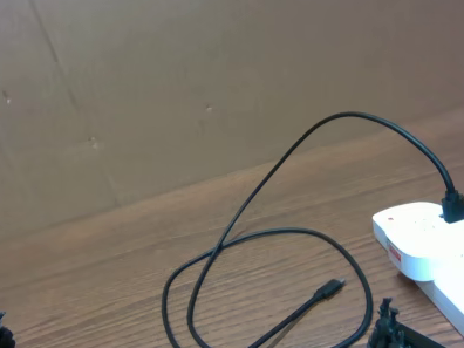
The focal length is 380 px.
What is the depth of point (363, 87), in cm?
57.4
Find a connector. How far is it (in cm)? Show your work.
Pixel: (454, 202)
Edge pixels: (454, 191), (454, 222)
Size in pixels = 222 - 191 = 31 px
Actual size: about 2.4 cm
Distance = focal length * actual size / size in pixels = 380 * 2.4 / 31 = 29.4 cm
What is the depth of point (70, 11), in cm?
53.5
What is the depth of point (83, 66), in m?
0.566
